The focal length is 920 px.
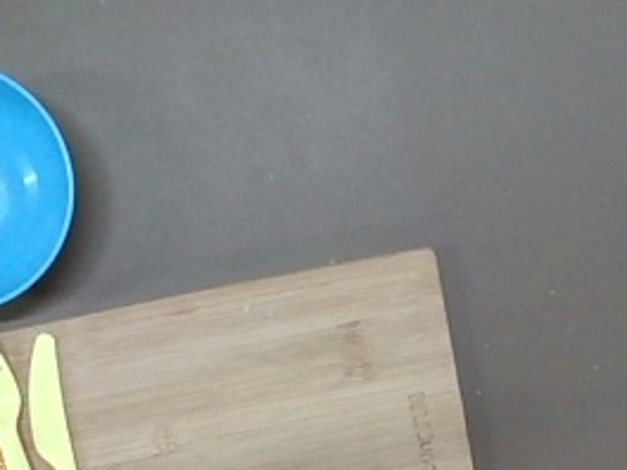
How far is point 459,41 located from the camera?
0.569m

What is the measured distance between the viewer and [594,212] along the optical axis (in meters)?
0.570

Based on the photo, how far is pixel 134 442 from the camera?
1.760ft

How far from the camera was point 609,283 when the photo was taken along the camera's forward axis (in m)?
0.569

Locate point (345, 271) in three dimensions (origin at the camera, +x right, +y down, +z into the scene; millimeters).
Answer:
(19, 23, 548)

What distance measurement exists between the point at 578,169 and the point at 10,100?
1.089ft

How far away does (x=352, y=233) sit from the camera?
0.561m

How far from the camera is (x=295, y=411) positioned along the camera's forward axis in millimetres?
543

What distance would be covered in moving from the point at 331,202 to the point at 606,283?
0.575ft

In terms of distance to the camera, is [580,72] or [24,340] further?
[580,72]

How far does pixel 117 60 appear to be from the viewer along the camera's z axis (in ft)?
1.829

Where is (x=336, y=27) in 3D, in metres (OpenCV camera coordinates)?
(0.013, -0.120, 0.565)

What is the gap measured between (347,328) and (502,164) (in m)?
0.135

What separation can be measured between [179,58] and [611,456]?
1.173 ft

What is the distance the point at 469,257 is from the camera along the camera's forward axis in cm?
56.5

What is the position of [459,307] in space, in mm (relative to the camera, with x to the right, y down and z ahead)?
(88, 45, 563)

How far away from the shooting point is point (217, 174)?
1.831 ft

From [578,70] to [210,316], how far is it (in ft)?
0.865

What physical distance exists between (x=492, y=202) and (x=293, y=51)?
149mm
